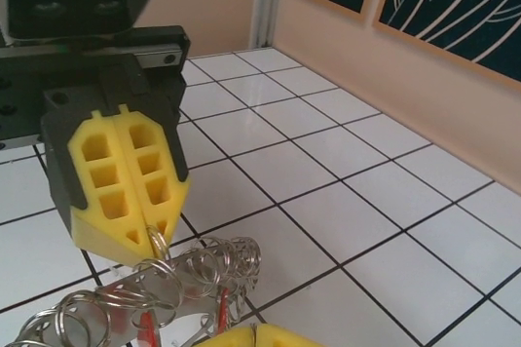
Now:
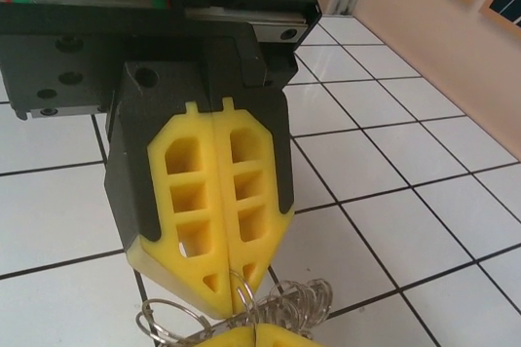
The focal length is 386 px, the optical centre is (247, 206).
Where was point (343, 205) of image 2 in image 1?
[281, 205]
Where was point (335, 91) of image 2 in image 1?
[263, 112]
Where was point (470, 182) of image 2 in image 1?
[392, 167]
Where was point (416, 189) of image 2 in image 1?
[345, 181]
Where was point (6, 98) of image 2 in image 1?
out of view
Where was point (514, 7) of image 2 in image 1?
[397, 18]
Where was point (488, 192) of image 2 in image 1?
[408, 172]
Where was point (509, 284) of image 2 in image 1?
[435, 243]
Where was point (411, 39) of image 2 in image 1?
[324, 58]
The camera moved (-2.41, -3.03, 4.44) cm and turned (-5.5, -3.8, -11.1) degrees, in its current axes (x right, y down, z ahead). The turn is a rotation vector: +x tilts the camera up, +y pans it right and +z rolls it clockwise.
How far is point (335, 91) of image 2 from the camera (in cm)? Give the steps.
In image 1: (263, 112)
Lens distortion: small
With the camera's turn undone = (263, 112) rotated by (5.5, 3.8, 11.1) degrees = (312, 79)
Parallax in x = 312 - 335 = -23 px
Pixels from centre = 312 - 247 = 65 px
Depth = (focal length · move right - pixels from centre · move ahead) / parallax = (386 · (-2.41) - 65 · 4.44) / (-23) = (-930.26 - 288.6) / (-23) = -1218.86 / (-23) = 53.0 cm
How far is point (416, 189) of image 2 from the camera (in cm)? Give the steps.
In image 1: (345, 181)
Lens distortion: small
With the camera's turn undone = (345, 181) rotated by (5.5, 3.8, 11.1) degrees = (380, 165)
Parallax in x = 380 - 416 = -36 px
Pixels from centre = 380 - 247 = 133 px
Depth = (focal length · move right - pixels from centre · move ahead) / parallax = (386 · (-2.41) - 133 · 4.44) / (-36) = (-930.26 - 590.52) / (-36) = -1520.78 / (-36) = 42.2 cm
